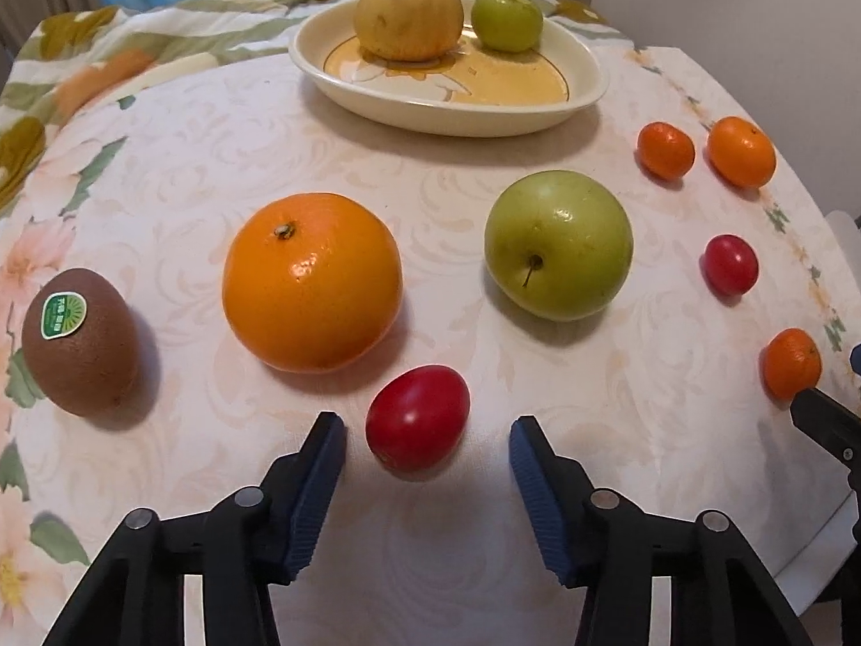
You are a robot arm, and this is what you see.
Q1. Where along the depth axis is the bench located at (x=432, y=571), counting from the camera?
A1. Roughly 10.7 cm.

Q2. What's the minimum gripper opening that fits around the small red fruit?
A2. Probably around 3.5 cm.

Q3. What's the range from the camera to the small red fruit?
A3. About 10.4 cm from the camera.

